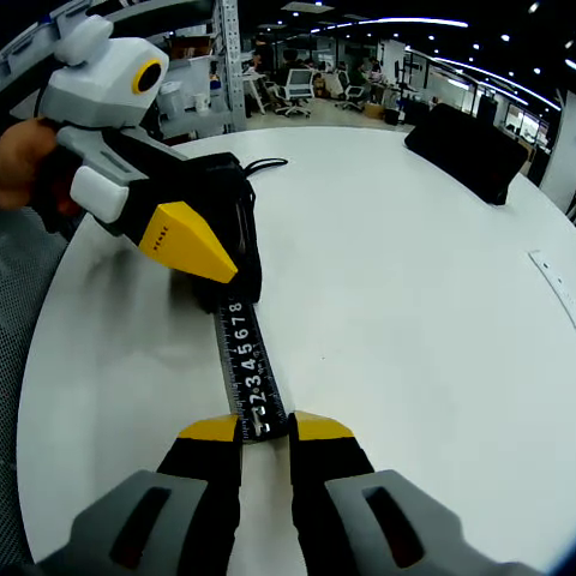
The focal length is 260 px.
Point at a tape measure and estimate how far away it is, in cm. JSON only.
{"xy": [252, 389], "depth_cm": 11.6}
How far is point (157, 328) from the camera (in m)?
0.166
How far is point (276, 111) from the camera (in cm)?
318.0
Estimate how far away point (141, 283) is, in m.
0.194
